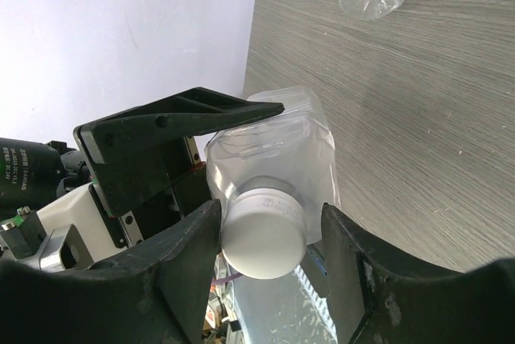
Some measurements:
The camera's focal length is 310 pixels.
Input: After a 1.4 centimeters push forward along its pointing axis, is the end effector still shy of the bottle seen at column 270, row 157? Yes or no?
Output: Yes.
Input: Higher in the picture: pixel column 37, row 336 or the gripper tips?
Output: The gripper tips.
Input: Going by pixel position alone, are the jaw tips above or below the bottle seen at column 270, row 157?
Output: Below.
